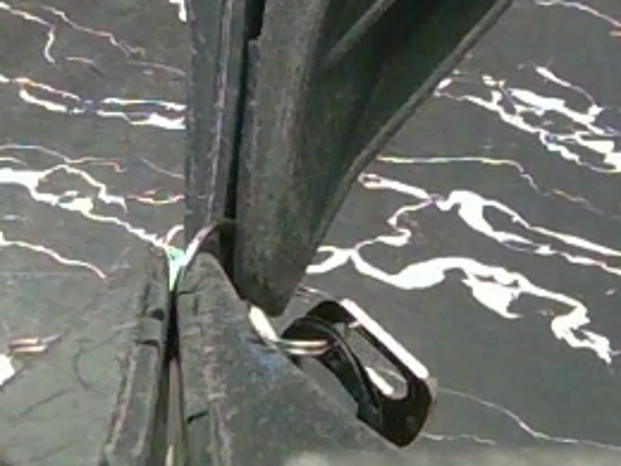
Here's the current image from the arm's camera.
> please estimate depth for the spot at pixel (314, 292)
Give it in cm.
37.9
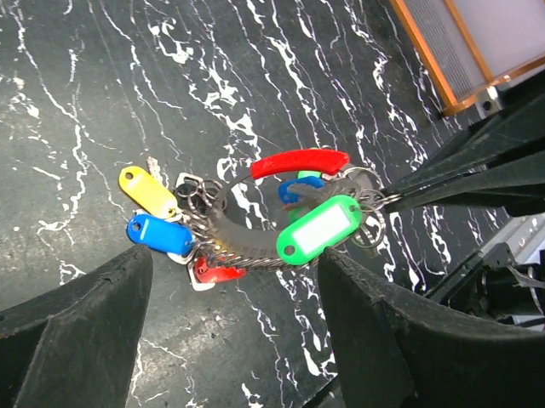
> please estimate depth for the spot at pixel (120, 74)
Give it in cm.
28.1
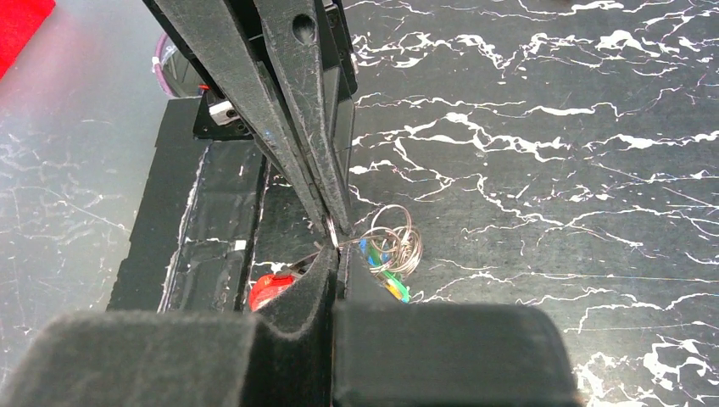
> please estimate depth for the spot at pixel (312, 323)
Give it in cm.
6.9
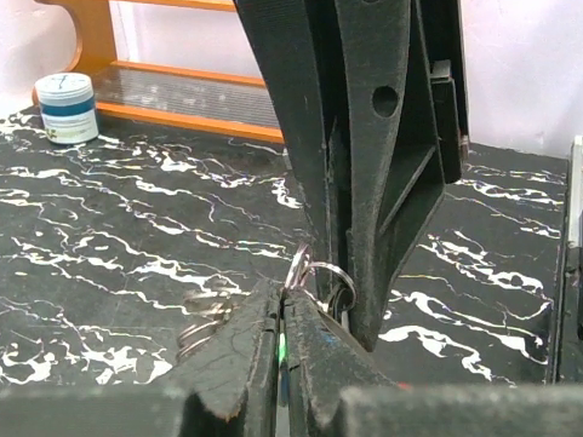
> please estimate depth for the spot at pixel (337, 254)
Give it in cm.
17.0
